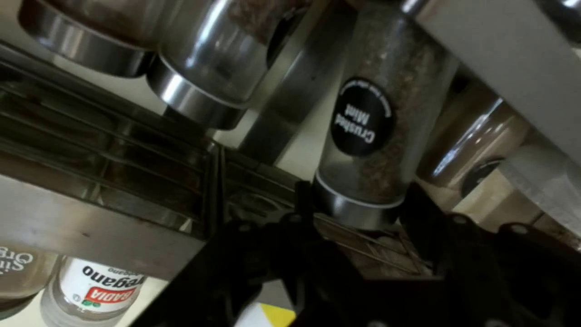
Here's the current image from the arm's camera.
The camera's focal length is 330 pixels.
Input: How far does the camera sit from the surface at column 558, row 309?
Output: The surface at column 558, row 309 sits about 10.1 cm away.
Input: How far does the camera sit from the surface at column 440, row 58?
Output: The surface at column 440, row 58 sits about 11.3 cm away.
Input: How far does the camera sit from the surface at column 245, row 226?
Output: The surface at column 245, row 226 sits about 11.6 cm away.
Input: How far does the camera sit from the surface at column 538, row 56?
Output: The surface at column 538, row 56 sits about 10.8 cm away.
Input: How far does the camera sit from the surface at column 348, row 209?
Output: The surface at column 348, row 209 sits about 14.2 cm away.
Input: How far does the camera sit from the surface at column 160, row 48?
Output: The surface at column 160, row 48 sits about 13.1 cm away.
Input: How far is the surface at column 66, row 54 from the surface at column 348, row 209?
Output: That's roughly 11.8 cm.
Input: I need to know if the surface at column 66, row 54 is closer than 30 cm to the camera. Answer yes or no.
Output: Yes.
